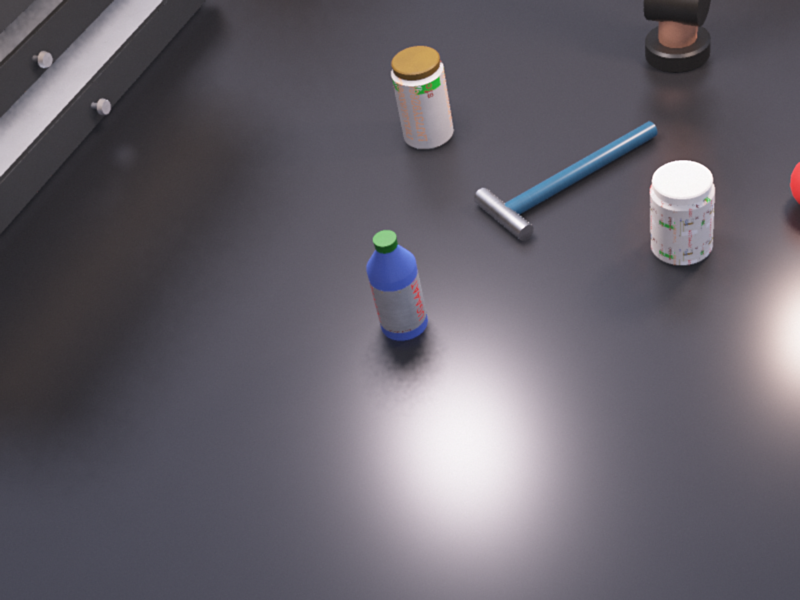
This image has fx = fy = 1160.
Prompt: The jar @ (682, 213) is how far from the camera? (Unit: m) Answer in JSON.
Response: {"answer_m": 1.51}

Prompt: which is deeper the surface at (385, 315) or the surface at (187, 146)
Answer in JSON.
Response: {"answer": "surface at (187, 146)"}

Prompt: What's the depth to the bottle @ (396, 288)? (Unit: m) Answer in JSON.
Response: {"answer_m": 1.50}

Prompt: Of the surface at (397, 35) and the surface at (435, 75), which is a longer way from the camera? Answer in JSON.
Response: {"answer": "surface at (397, 35)"}

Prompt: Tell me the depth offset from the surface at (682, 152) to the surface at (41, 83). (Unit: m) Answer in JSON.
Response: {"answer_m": 0.40}

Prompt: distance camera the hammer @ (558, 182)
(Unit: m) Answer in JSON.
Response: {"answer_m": 1.71}

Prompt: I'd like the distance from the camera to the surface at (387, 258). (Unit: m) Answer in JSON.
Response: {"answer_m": 1.48}

